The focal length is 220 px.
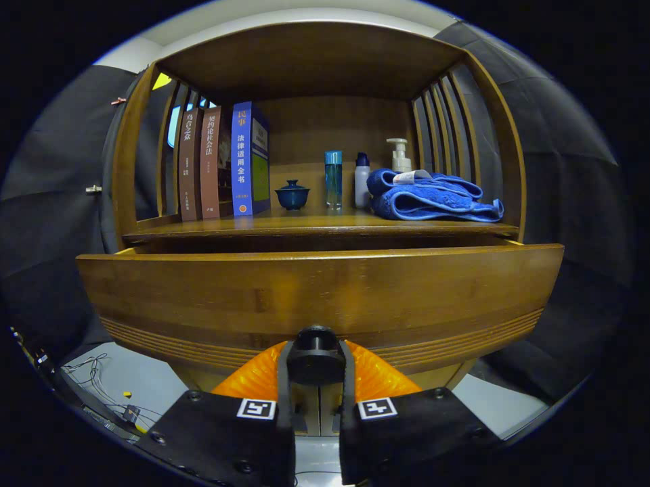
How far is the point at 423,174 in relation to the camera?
26.5 centimetres

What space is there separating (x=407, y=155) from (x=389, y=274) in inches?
20.20

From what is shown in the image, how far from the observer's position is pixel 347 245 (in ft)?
0.726

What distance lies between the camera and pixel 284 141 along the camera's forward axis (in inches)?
20.15

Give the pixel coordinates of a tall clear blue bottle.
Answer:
(332, 178)

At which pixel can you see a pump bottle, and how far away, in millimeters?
(399, 155), 434 millimeters

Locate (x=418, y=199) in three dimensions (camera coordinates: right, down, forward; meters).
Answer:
(0.112, -0.061, 0.244)

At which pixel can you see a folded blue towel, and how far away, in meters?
(431,196), 0.247 meters

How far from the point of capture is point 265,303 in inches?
5.10

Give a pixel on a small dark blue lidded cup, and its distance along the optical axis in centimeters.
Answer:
(292,195), 43.4 centimeters

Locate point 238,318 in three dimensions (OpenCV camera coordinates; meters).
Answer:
(-0.057, 0.057, 0.131)

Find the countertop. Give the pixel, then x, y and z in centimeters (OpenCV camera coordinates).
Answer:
(313, 224), at (-1.1, -2.2, 22.6)

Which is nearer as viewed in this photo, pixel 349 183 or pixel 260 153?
pixel 260 153

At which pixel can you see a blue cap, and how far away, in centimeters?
[362,159], 44.2 centimeters

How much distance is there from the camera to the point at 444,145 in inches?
14.52

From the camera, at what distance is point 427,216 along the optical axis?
25.1 cm

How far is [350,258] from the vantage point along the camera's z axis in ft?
0.409

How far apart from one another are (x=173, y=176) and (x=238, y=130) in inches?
6.26

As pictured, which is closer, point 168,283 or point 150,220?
point 168,283

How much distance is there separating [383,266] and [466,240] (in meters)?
0.168

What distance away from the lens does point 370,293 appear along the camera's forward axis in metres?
0.129

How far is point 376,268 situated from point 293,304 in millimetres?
56

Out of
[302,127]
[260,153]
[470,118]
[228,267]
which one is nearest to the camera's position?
[228,267]
